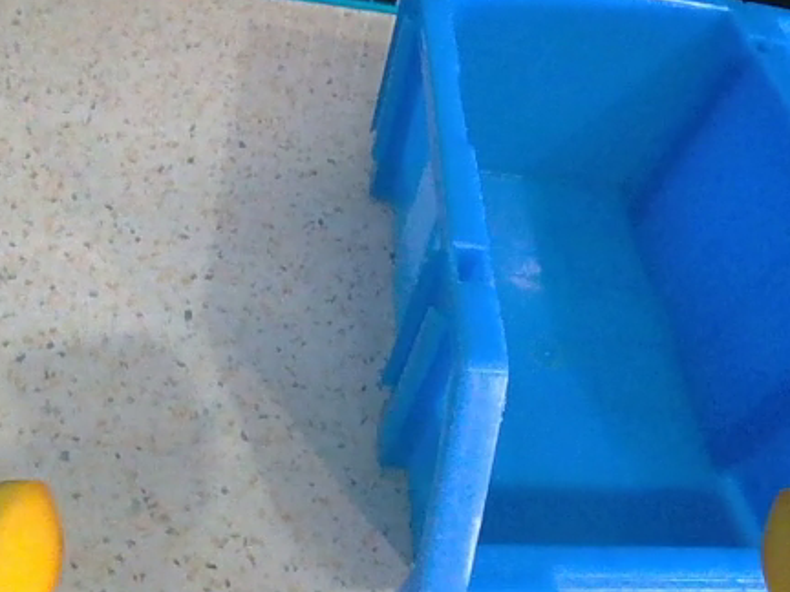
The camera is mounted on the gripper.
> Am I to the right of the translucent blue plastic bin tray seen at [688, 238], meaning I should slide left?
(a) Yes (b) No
(b) No
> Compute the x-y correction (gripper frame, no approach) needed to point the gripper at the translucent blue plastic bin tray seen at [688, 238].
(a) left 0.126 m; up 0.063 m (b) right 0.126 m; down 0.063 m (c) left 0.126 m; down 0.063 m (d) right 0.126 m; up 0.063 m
(b) right 0.126 m; down 0.063 m
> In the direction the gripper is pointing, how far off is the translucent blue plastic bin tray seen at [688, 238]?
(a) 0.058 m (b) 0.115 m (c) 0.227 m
(c) 0.227 m
